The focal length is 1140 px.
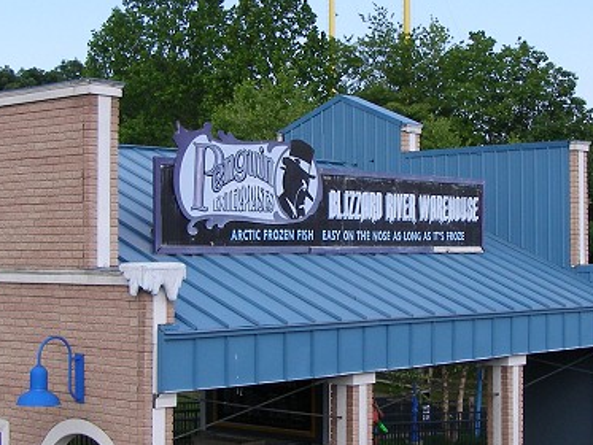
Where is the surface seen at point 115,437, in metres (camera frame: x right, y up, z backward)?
(-1.69, -2.01, -10.77)

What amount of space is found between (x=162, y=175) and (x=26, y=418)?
2.98m

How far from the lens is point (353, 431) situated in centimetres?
1269

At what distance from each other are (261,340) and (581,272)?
7.79 meters

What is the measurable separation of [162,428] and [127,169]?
5.95 meters

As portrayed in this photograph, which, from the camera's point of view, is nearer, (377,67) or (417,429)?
(417,429)

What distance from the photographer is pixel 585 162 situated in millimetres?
18379

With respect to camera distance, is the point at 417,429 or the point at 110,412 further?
the point at 417,429

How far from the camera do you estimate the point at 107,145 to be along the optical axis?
11295mm

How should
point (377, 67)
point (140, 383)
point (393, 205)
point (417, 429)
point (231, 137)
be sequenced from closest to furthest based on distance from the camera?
point (140, 383), point (231, 137), point (393, 205), point (417, 429), point (377, 67)

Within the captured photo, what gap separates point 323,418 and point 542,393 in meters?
3.78

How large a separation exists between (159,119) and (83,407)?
44.2 meters

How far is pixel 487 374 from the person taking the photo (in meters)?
15.6

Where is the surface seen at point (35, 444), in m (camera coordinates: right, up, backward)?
(-2.61, -2.23, -11.62)

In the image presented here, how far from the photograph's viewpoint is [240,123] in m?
34.5

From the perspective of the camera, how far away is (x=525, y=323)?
1489 cm

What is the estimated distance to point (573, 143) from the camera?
701 inches

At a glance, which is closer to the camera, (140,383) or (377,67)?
(140,383)

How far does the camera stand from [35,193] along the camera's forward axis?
1193 cm

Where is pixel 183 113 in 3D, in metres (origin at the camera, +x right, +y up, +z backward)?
(-5.38, 5.21, -54.79)

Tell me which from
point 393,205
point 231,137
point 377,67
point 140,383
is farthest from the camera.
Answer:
point 377,67

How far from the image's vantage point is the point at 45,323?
37.9 ft

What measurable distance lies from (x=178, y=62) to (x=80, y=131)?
45759mm
